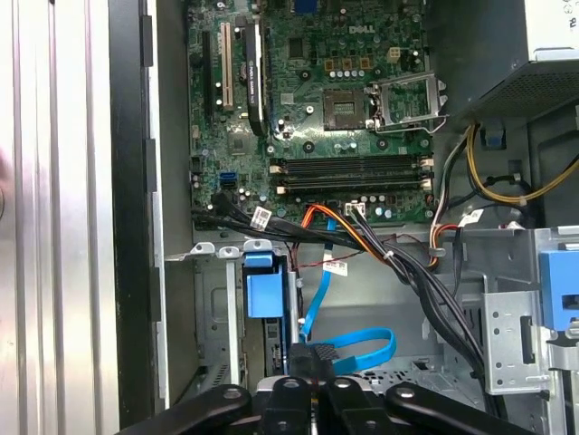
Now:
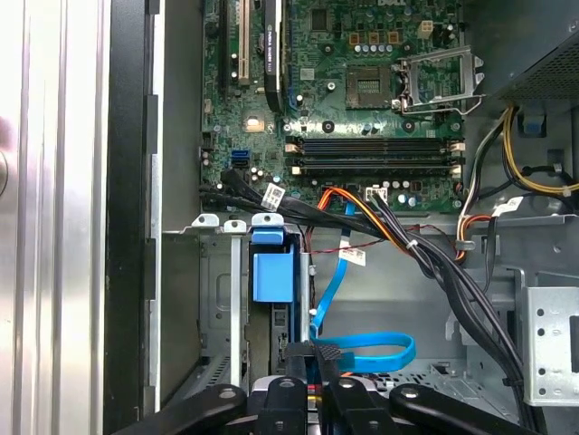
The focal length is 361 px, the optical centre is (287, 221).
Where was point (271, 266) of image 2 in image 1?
[263, 286]
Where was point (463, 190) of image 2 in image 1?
[434, 201]
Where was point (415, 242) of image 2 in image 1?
[391, 253]
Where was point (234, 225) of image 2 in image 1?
[228, 251]
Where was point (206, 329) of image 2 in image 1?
[203, 340]
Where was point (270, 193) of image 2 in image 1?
[258, 215]
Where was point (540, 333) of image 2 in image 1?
[496, 333]
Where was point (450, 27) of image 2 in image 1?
[415, 53]
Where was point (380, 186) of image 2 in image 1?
[358, 201]
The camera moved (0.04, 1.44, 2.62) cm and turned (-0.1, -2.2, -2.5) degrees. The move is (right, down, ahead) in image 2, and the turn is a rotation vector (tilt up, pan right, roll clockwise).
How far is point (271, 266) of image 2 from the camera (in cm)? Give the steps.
Match in image 1: (263, 286)
Lens distortion: small
With the camera's turn undone = (263, 286) rotated by (0.1, 2.2, 2.5) degrees = (274, 284)
Disparity in y = 284 - 266 = 18 px
Pixels from centre = 284 - 221 = 63 px
Depth = (focal length * move down - pixels from centre * move ahead) / disparity = (361 * 1.44 - 63 * 2.62) / 18 = (519.84 - 165.06) / 18 = 354.78 / 18 = 19.7 cm
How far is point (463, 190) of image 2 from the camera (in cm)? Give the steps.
Match in image 1: (434, 201)
Lens distortion: small
With the camera's turn undone = (434, 201) rotated by (0.1, 2.2, 2.5) degrees = (451, 207)
Disparity in y = 207 - 190 = 17 px
Pixels from centre = 207 - 221 = -14 px
Depth = (focal length * move down - pixels from centre * move ahead) / disparity = (361 * 1.44 - (-14) * 2.62) / 17 = (519.84 - (-36.68)) / 17 = 556.52 / 17 = 32.7 cm
